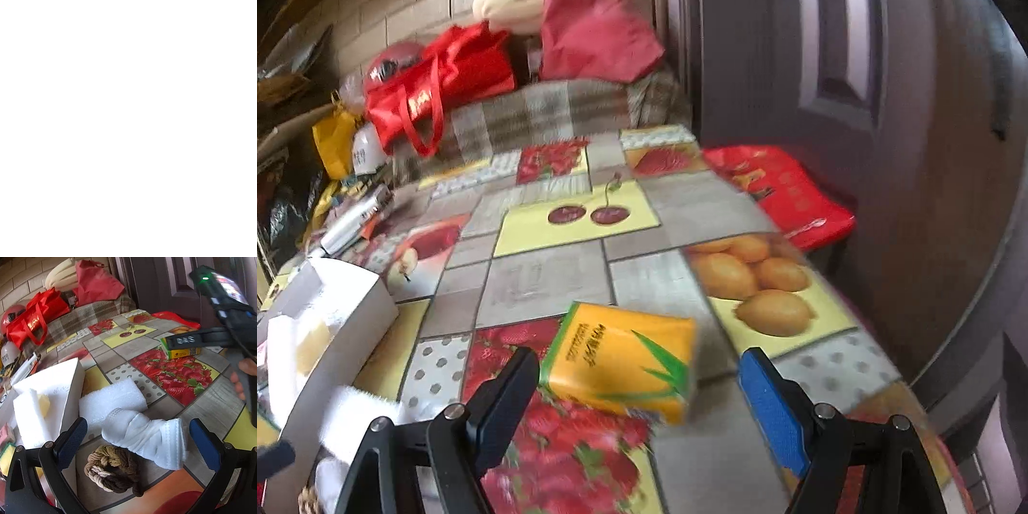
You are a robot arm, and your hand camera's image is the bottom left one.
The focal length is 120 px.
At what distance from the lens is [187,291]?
1.557ft

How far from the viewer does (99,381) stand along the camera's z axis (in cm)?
22.9

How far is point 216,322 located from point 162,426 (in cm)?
62.1

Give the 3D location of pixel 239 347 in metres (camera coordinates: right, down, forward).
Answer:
(0.108, -0.038, 0.080)

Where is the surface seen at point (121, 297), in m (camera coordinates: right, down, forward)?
(-0.051, -0.496, 0.569)

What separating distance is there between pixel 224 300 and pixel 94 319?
26.49 inches

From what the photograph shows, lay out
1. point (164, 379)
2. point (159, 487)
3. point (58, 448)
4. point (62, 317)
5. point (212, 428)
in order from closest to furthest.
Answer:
point (58, 448), point (159, 487), point (212, 428), point (164, 379), point (62, 317)

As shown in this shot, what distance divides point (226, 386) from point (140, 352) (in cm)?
19.4

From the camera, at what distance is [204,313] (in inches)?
18.44

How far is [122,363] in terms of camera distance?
25.6 centimetres

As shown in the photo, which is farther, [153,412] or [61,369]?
[61,369]

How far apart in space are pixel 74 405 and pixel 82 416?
23mm

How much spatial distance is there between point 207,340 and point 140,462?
14.5cm

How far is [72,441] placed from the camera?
0.080 meters

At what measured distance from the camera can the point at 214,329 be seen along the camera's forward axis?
0.291ft

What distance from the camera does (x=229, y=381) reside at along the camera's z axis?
154 mm

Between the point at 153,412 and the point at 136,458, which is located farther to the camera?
the point at 153,412

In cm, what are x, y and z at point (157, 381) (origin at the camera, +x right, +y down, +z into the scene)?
(4.6, -0.7, 19.5)

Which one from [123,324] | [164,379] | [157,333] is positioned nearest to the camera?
[164,379]

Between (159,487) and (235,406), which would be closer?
(159,487)

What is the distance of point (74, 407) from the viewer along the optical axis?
0.521 ft

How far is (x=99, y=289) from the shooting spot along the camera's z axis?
503 millimetres

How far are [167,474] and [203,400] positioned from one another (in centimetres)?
10.8
